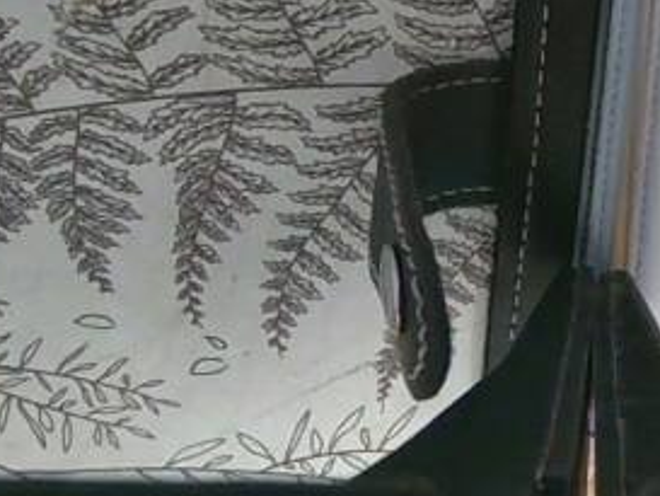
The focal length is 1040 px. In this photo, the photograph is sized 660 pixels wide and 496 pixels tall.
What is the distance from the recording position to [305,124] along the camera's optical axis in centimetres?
14.5

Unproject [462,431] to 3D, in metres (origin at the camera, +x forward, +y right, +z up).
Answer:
(0.089, 0.011, -0.015)

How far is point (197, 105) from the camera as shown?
0.144 meters

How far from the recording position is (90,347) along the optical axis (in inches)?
6.38

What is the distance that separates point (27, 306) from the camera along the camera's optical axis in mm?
159

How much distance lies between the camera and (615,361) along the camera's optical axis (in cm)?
10.3

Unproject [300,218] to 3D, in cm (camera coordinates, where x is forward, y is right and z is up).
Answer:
(15.2, -0.3, 0.4)

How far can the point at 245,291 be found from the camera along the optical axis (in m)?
0.158

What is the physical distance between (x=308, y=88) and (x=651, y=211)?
5.0 centimetres

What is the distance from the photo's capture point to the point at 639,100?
132 millimetres

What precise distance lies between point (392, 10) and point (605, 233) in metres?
0.042

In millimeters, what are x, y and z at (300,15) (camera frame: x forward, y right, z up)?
(138, -3, 30)

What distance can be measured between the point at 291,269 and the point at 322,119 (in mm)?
23

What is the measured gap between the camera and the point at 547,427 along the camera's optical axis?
8.8cm

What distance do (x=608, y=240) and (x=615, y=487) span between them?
0.072 meters

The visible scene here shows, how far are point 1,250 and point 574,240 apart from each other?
7.7 centimetres

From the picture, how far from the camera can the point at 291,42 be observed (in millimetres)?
140
